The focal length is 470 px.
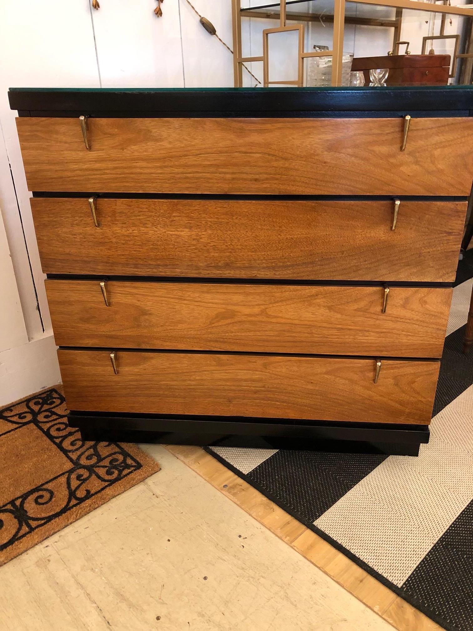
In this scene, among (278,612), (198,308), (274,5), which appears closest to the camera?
(278,612)

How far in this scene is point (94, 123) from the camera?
861 millimetres

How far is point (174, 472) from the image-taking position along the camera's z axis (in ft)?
3.61

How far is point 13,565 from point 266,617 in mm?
479

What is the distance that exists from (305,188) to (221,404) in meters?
0.52

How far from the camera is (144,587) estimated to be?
85cm

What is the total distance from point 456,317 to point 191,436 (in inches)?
48.5

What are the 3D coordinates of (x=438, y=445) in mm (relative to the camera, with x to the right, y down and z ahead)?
(511, 327, 1194)

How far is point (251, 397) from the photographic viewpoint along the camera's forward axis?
1071 mm

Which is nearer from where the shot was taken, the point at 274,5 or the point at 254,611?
the point at 254,611

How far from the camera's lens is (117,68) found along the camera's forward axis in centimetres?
125

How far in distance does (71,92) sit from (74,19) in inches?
18.4

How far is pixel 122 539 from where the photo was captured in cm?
94

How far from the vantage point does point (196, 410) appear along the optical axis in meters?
1.10

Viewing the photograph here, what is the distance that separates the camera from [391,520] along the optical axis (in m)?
0.97

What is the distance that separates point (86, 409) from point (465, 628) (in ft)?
2.84

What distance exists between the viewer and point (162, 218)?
921mm

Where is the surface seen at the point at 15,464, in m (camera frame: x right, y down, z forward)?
(-0.53, 0.36, 1.13)

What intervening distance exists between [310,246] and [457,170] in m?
0.29

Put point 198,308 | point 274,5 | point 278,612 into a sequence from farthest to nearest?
point 274,5
point 198,308
point 278,612

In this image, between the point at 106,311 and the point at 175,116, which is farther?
the point at 106,311

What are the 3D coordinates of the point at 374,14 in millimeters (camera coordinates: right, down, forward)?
(448, -975, 1532)

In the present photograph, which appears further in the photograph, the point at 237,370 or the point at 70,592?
the point at 237,370
